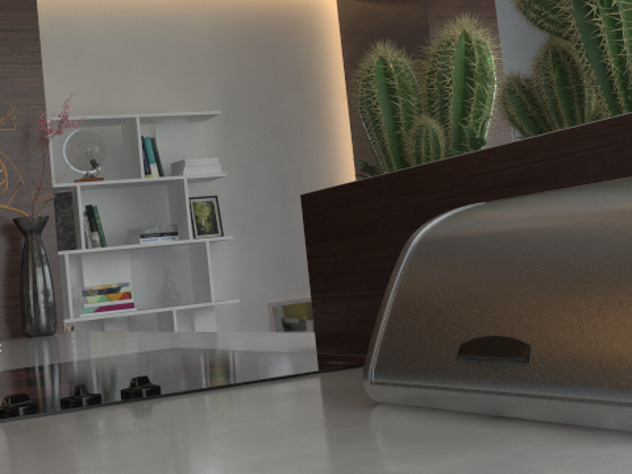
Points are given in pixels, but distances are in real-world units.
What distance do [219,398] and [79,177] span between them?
18.5ft

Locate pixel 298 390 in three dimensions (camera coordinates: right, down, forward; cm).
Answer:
(-2, 14, 106)

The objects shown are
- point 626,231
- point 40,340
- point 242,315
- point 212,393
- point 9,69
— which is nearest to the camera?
point 626,231

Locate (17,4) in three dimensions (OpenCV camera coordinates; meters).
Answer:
(-0.91, -0.71, 3.51)

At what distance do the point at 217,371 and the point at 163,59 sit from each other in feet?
18.6

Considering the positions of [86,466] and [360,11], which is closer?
[86,466]

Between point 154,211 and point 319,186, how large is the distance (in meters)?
1.07

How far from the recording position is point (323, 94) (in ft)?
23.8

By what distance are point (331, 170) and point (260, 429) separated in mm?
6442

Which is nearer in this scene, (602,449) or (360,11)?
(602,449)

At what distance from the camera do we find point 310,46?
7.23 metres

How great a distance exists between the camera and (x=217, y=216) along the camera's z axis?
22.5ft

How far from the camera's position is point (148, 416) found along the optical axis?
981mm

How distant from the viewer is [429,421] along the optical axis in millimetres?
766

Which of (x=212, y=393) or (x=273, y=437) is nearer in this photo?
(x=273, y=437)

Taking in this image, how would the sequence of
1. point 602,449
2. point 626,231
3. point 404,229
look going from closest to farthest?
point 602,449 → point 626,231 → point 404,229

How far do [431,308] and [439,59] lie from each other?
597 mm

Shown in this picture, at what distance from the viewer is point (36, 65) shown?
3.52m

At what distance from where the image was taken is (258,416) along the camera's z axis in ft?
2.94

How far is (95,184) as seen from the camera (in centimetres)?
630

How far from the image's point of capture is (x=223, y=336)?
2.20m

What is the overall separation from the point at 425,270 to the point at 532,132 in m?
0.33

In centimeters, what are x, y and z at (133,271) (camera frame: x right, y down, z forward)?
(-104, 19, 666)
